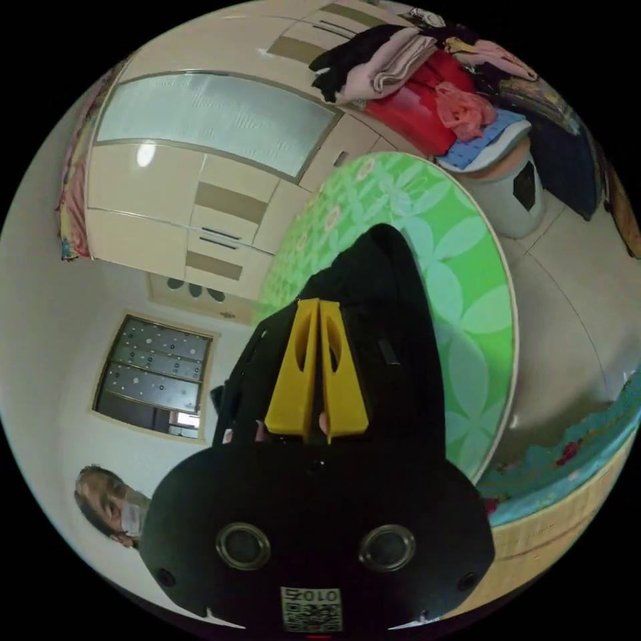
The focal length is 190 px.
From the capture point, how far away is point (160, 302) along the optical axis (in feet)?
7.724

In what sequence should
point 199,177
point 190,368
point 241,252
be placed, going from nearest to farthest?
point 199,177
point 241,252
point 190,368

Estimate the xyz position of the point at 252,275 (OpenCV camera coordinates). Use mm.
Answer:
(-540, -411, 1380)

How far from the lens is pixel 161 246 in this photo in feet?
3.245

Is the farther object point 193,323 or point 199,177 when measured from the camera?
point 193,323

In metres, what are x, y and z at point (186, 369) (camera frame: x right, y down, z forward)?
(-2.013, 0.632, 2.336)

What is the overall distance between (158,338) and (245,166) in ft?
9.260

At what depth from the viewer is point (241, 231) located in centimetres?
107.2

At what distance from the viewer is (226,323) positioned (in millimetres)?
3039

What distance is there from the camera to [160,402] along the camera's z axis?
1.884m

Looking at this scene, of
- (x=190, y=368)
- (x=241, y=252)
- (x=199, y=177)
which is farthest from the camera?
(x=190, y=368)

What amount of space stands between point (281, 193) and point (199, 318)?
268.5 centimetres

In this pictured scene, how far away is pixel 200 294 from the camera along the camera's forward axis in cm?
241.9

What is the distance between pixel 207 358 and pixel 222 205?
2.404 metres

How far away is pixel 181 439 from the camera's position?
175.2cm

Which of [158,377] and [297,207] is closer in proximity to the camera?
[297,207]

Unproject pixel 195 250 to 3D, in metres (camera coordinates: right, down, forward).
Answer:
(-0.896, -0.556, 1.098)

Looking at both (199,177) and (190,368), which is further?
(190,368)

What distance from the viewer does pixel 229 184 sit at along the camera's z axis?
811 mm

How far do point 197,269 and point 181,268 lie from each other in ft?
0.468

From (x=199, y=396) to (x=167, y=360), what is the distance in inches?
29.07

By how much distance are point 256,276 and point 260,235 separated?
357 mm

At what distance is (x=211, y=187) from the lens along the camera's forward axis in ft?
2.611
